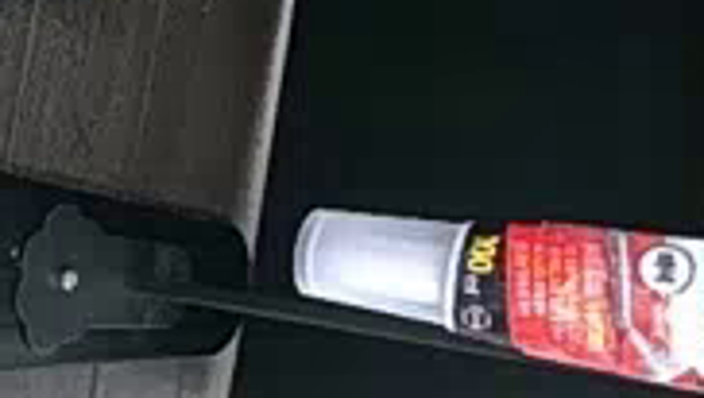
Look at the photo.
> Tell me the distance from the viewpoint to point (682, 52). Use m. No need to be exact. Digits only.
0.41
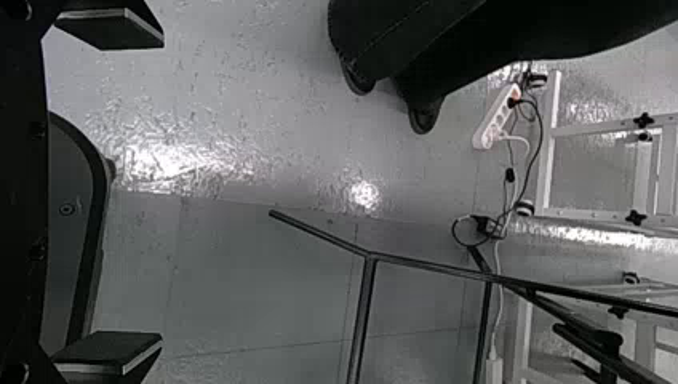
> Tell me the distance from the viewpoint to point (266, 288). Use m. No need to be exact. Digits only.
0.73
